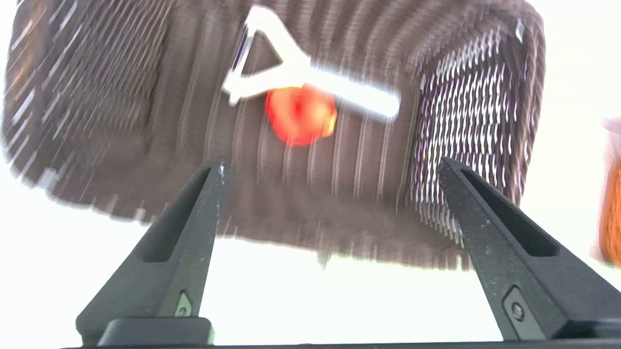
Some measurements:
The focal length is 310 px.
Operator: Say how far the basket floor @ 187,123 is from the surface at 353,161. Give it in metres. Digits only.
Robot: 0.148
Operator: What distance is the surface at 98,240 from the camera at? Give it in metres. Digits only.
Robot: 0.240
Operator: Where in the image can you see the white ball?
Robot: no white ball visible
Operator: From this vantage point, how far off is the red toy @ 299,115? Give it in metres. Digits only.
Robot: 0.272
